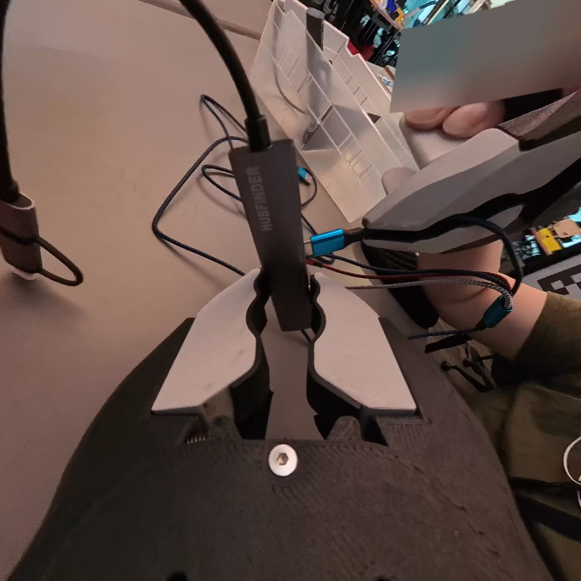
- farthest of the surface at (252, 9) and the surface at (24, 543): The surface at (252, 9)
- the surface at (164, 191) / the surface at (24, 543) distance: 8.5 in
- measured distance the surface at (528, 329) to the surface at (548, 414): 3.9 in
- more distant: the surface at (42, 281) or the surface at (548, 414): The surface at (548, 414)
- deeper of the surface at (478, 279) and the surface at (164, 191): The surface at (478, 279)
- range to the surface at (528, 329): 12.4 in
